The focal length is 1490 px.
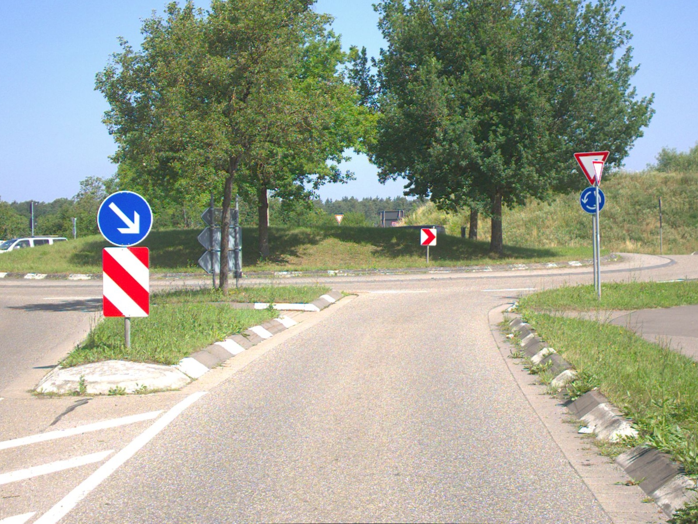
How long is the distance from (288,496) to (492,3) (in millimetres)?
40472

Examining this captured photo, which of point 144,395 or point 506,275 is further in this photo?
point 506,275

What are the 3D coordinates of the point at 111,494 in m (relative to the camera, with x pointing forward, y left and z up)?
(8.73, 1.39, -1.34)

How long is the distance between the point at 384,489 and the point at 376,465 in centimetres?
96

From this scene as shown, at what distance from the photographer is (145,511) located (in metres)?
8.24

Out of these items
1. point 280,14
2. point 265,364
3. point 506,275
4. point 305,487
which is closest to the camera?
point 305,487

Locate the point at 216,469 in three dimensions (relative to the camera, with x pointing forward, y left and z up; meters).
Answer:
(9.72, 0.86, -1.34)

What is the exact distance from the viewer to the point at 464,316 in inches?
1089

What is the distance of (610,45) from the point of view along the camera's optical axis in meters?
47.4

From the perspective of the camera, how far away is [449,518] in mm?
7991

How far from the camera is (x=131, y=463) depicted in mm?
9901

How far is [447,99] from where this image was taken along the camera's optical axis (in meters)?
46.3

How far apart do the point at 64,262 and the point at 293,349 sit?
29201 millimetres

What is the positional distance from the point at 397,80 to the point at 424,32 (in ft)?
9.28

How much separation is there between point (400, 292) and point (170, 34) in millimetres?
9467

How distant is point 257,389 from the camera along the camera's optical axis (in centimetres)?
1458

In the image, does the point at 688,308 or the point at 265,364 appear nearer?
the point at 265,364

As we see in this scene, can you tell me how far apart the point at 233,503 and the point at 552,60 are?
4005 centimetres

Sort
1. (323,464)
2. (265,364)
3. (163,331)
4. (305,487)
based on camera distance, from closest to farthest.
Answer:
(305,487) → (323,464) → (265,364) → (163,331)

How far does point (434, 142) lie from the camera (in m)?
47.9

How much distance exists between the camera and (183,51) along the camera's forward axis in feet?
95.5

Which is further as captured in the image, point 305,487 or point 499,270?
point 499,270

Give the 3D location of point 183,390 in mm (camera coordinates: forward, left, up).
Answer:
(14410, 1594, -1228)
